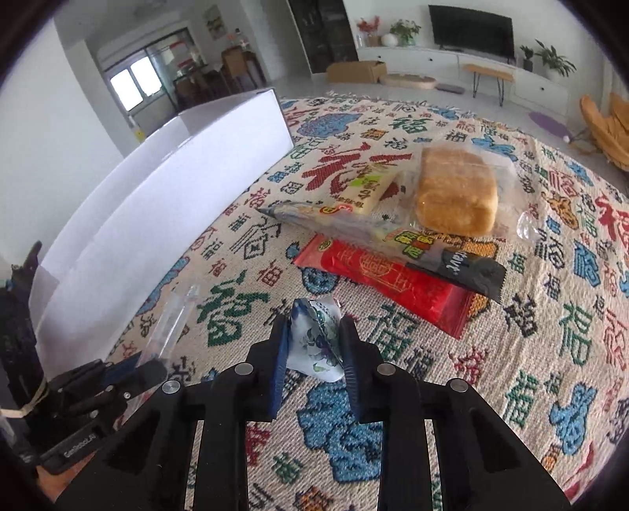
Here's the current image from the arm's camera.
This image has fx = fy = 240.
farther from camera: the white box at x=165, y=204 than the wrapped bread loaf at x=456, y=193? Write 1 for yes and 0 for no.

1

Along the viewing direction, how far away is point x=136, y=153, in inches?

Estimated at 14.4 in.

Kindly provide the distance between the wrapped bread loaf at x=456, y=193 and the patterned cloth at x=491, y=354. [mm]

I get 116 mm.

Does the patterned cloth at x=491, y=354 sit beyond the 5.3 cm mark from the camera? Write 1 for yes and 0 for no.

1

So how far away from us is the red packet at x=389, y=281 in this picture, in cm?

The red packet at x=389, y=281 sits about 14.6 cm away.

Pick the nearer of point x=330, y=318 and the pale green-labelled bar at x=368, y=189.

The closer one is point x=330, y=318.

